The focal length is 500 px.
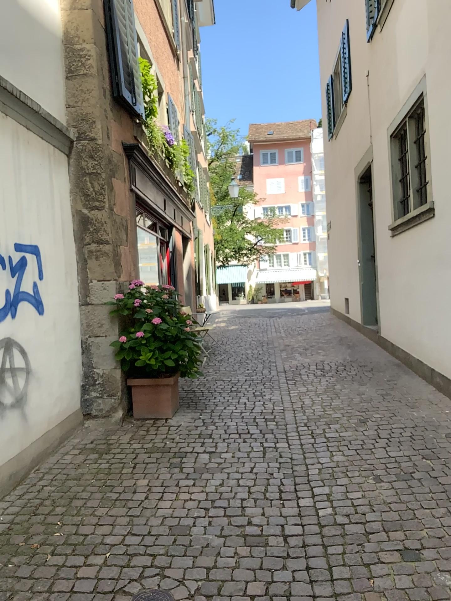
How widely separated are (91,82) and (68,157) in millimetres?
843

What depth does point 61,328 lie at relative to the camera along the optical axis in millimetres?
4242

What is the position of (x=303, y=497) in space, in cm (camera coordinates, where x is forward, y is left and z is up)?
(308, -47, -122)

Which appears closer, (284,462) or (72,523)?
(72,523)

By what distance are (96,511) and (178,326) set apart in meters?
2.21

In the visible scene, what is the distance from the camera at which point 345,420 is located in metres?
4.45

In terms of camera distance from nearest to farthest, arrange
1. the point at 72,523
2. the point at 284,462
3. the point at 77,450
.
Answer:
the point at 72,523 → the point at 284,462 → the point at 77,450

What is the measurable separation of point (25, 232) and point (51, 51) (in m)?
1.80

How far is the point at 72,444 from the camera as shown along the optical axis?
4.12 metres

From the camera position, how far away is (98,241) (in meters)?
4.77

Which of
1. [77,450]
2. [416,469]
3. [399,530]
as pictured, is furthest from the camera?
[77,450]

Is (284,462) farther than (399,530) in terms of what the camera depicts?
Yes

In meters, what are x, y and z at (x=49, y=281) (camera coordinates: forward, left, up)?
(4.05, 1.42, 0.14)

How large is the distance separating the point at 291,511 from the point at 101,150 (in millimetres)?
3737

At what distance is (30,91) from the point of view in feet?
12.8

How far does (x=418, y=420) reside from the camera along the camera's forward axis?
432cm

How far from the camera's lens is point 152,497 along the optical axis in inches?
125

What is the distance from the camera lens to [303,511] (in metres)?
2.91

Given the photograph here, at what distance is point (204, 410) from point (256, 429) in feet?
2.43

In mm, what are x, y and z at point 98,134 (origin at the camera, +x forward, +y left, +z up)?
(4898, 1242, 1605)

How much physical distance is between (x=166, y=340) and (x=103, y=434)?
3.42 feet

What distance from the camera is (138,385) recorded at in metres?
4.73
